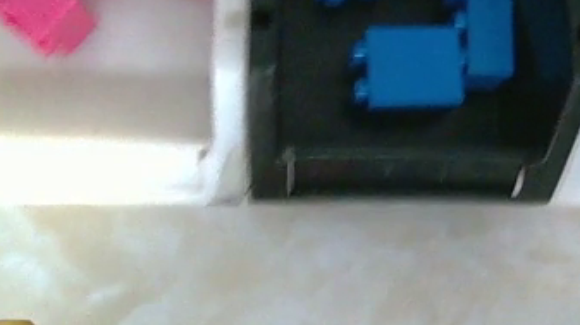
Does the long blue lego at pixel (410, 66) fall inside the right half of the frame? Yes
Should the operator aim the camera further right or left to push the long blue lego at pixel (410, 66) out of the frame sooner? Left
